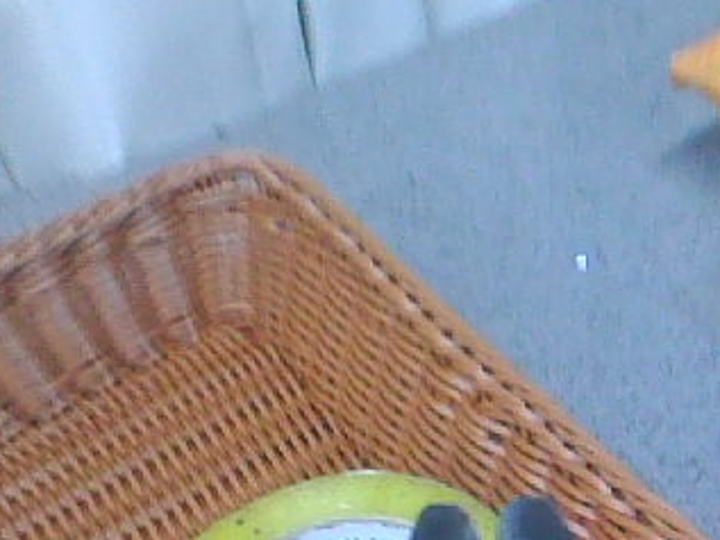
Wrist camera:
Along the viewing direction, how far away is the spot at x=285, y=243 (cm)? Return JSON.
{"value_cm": 42.8}
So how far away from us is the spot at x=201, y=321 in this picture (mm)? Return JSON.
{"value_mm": 454}
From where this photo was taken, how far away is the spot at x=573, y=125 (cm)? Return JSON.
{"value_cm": 55.4}
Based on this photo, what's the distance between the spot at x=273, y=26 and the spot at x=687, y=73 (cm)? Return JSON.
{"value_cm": 21.8}
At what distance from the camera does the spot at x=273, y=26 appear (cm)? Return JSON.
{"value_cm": 57.3}
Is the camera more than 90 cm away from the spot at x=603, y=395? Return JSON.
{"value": false}
